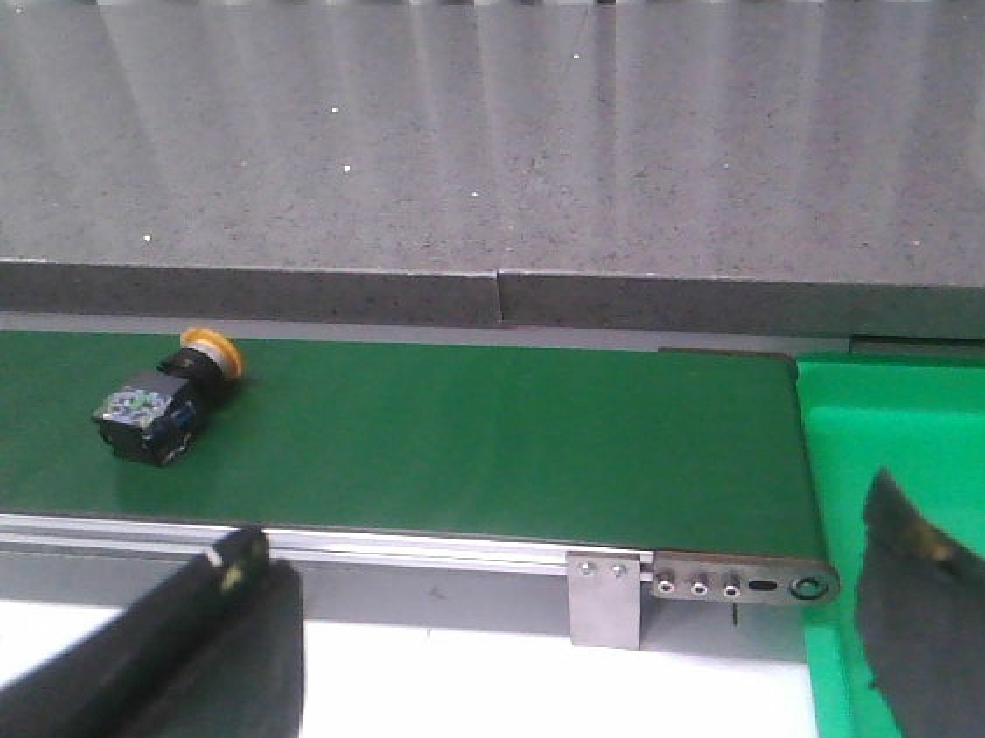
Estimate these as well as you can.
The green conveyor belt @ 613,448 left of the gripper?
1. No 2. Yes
1. No
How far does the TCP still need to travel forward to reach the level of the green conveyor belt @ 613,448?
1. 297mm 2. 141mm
1. 297mm
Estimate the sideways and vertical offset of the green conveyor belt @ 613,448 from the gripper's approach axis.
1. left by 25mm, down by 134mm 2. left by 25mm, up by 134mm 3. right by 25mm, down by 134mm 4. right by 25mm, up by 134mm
3. right by 25mm, down by 134mm
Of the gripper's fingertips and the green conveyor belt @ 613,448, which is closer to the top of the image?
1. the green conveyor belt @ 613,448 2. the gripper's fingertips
1. the green conveyor belt @ 613,448
